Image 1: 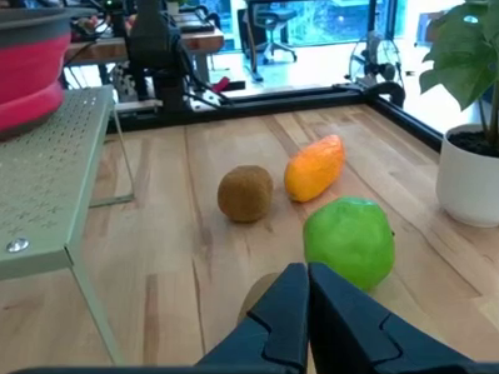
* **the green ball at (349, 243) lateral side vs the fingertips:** right
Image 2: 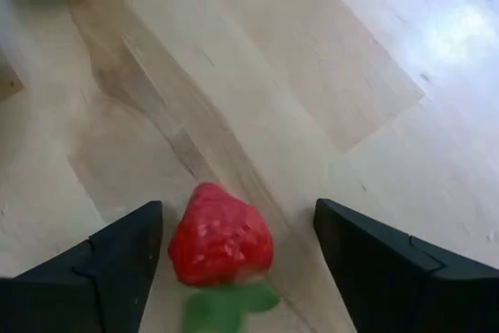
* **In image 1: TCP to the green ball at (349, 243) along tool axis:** 0.186 meters
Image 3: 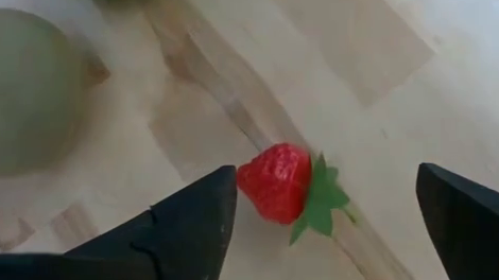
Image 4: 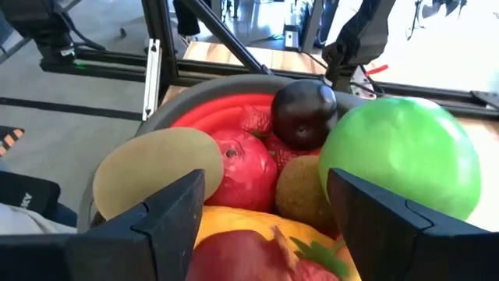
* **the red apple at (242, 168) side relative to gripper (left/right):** left
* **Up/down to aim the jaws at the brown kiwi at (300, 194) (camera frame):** down
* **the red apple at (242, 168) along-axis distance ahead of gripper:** 0.065 meters
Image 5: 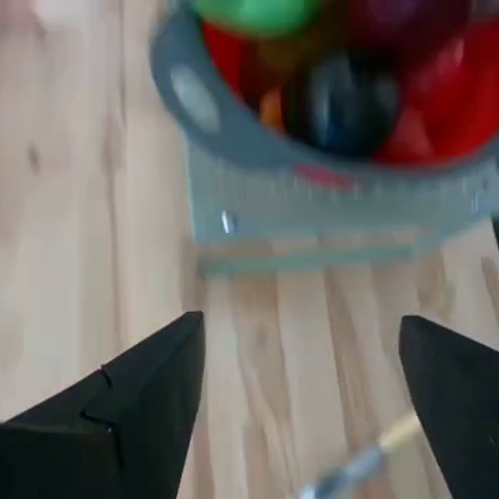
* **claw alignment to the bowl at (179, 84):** 0.050 meters left, 0.059 meters up
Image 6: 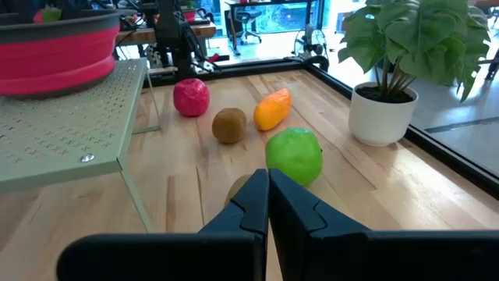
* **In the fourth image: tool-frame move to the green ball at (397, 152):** 0.059 meters right, 0.009 meters up, 0.012 meters forward
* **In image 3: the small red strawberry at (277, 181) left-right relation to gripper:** left
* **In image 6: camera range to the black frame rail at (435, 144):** 0.389 meters
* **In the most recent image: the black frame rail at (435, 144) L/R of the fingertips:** right
